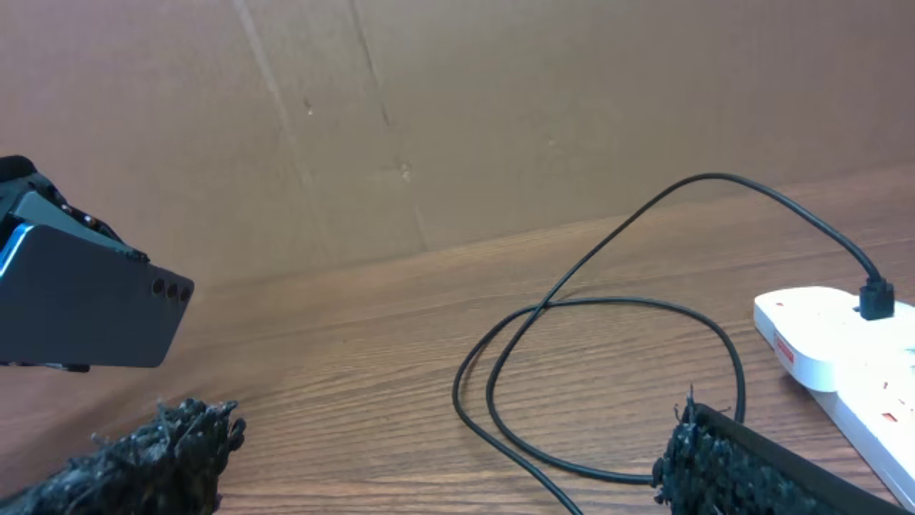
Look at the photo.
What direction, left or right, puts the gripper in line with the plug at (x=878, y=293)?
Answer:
right
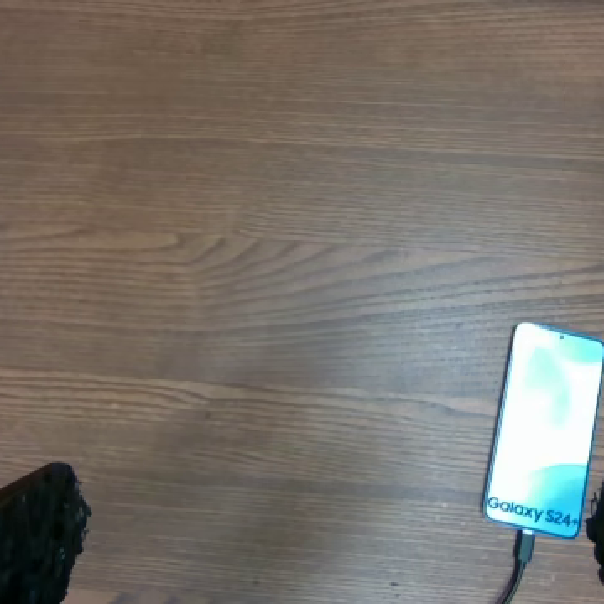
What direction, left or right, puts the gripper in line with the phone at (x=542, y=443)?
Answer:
right
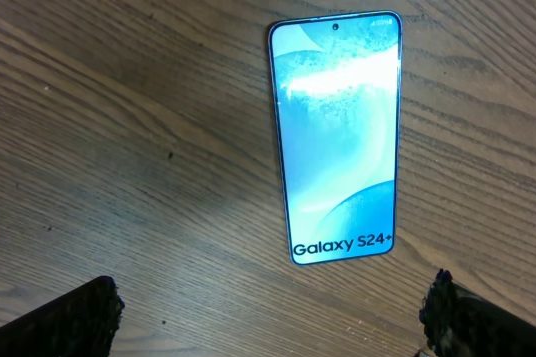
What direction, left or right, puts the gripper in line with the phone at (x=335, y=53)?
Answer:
right
